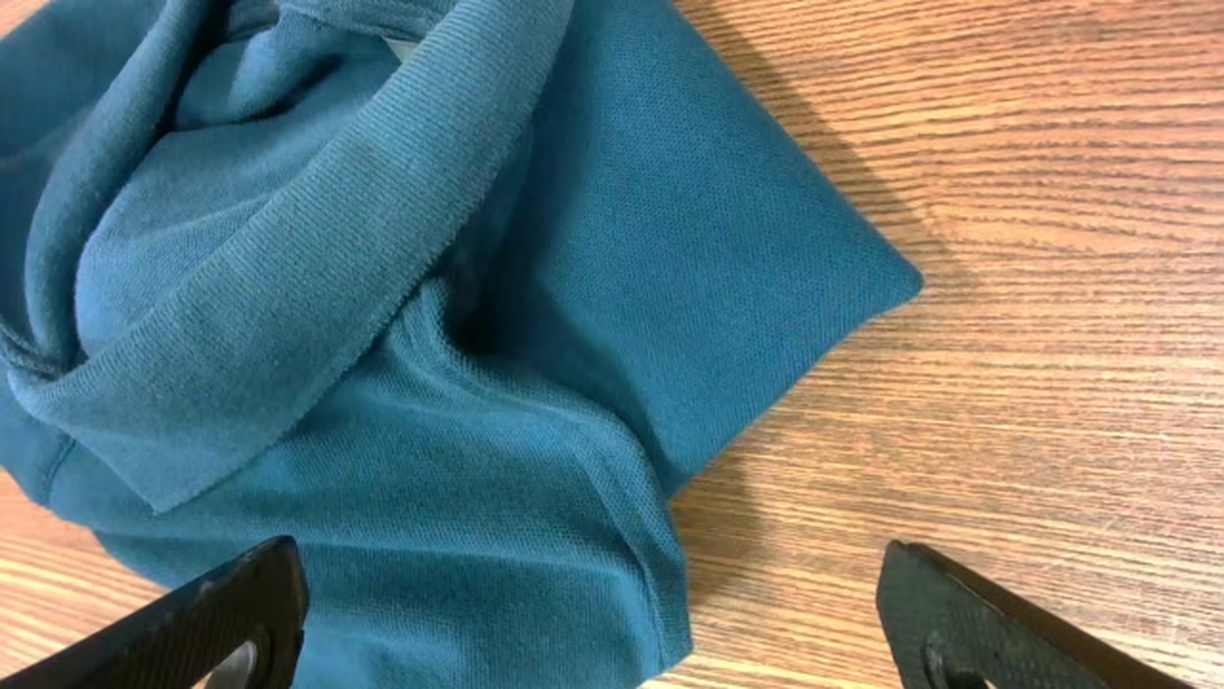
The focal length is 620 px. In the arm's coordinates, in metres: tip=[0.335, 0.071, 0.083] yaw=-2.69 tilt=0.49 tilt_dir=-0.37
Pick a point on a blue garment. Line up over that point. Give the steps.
Blue garment: pixel (417, 295)
Where the gripper would land: (705, 453)
Error right in the image ≈ -0.077 m
Error up in the image ≈ 0.042 m
Image right, in the arm's axes = (cos(yaw), sin(yaw)) = (cos(-2.69), sin(-2.69)) = (-0.900, -0.436)
Image up, in the arm's axes = (-sin(yaw), cos(yaw)) = (0.436, -0.900)
Move = error right × image right + error up × image up = -0.077 × (-0.900, -0.436) + 0.042 × (0.436, -0.900) = (0.088, -0.004) m
Goal = tip + move = (0.335, 0.071) + (0.088, -0.004) = (0.423, 0.067) m
Length of the move = √(0.088² + (-0.004)²) = 0.088 m
Already lined up (within 0.02 m)? 0.088 ≥ 0.02, so no
